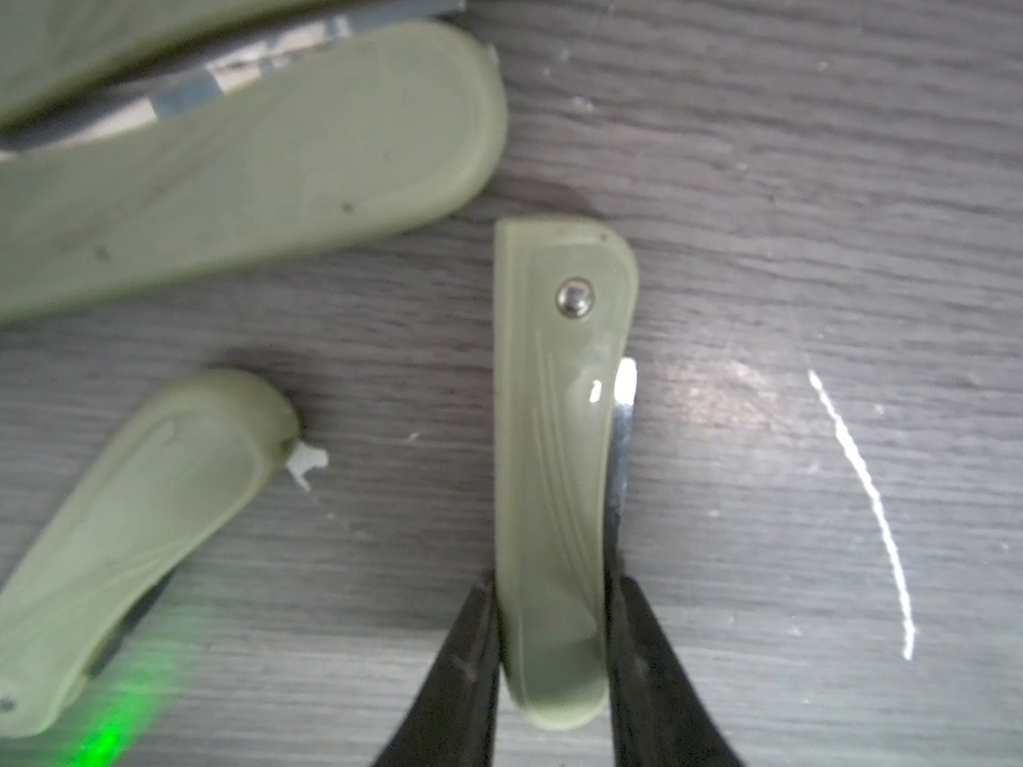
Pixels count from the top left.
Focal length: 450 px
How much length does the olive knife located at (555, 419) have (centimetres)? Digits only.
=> 8.8
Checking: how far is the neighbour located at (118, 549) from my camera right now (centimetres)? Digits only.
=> 7.6
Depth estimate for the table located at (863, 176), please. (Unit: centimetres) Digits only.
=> 6.9
